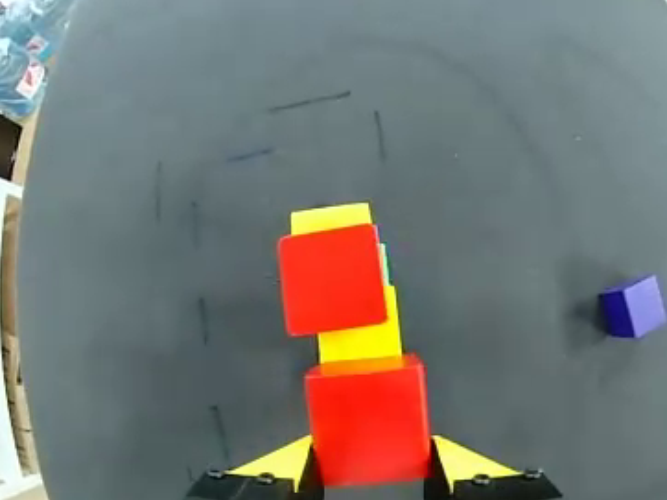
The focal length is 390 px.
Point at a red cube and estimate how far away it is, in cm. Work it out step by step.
Pixel: (367, 421)
Edge pixels: (311, 428), (428, 415)
Span in pixels = √((428 - 311)² + (428 - 415)²) = 118 px
Actual span ≈ 3.1 cm
Distance = focal length · actual span / span in pixels = 390 · 3.1 / 118 = 10.2 cm
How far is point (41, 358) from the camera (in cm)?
23.9
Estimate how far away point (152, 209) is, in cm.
24.3
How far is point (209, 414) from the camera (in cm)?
22.9
